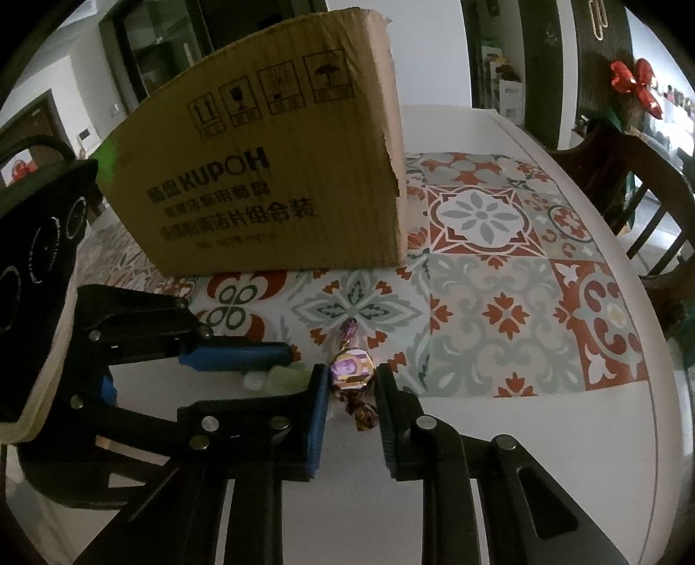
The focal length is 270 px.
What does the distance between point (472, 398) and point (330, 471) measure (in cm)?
7.5

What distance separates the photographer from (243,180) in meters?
0.128

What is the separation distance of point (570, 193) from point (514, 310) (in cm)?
18.7

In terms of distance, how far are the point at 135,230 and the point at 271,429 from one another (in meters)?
0.215

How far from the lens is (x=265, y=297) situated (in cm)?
18.1

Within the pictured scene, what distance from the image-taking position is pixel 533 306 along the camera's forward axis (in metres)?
0.135

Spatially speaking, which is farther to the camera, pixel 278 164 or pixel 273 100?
pixel 278 164

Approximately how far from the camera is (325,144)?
0.108 metres

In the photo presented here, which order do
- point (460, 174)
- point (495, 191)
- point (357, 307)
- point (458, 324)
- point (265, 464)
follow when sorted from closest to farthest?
1. point (265, 464)
2. point (458, 324)
3. point (357, 307)
4. point (495, 191)
5. point (460, 174)

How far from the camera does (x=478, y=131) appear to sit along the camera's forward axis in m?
0.324

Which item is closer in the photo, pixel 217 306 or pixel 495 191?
pixel 217 306

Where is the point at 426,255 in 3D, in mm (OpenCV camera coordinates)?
(51, -30, 176)

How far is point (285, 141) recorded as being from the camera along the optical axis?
10.8 cm

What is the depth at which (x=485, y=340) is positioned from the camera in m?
0.130

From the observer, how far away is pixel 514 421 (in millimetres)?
100

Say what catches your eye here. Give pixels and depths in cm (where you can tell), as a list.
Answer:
- tall cardboard box (278, 173): 12.4 cm
- wooden chair (642, 183)
- patterned tile mat (499, 283): 15.0 cm
- round white table (554, 429): 9.1 cm

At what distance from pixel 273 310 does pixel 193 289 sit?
9.6cm

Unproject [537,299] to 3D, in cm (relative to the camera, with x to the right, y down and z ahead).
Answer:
(11.5, 0.0, 13.7)
